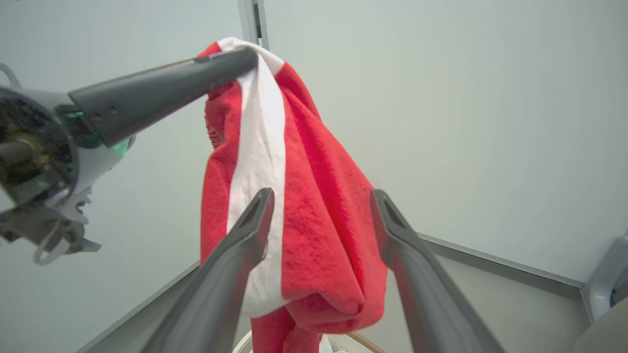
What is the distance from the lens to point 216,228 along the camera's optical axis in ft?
0.443

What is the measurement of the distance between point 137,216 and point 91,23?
1.243ft

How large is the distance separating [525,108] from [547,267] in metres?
0.404

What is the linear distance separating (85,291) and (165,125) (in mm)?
380

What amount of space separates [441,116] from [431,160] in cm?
11.5

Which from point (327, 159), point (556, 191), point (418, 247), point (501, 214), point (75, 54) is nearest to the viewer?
point (418, 247)

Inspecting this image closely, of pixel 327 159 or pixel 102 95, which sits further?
pixel 327 159

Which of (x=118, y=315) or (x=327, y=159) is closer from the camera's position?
(x=327, y=159)

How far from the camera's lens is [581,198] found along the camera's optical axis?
19.04 inches

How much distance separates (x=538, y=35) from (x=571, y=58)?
0.235 ft

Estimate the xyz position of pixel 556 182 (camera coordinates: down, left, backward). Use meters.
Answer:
(0.013, -0.522, -0.499)

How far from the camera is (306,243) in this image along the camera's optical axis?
0.122m

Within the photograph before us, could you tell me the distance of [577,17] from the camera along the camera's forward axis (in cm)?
38.4

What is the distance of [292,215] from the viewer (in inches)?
4.90

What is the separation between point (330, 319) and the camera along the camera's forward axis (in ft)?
0.444

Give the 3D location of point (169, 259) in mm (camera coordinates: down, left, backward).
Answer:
(214, 371, -615)

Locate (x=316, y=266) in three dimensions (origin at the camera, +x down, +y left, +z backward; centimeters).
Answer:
(4.5, -0.2, -12.0)

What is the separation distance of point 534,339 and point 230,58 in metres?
0.783

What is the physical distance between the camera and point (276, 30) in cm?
70.1

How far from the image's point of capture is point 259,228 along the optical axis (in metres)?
0.085

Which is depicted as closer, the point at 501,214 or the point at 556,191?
the point at 556,191

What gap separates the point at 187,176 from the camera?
0.609 metres

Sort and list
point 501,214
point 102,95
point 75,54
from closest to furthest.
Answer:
point 102,95
point 75,54
point 501,214
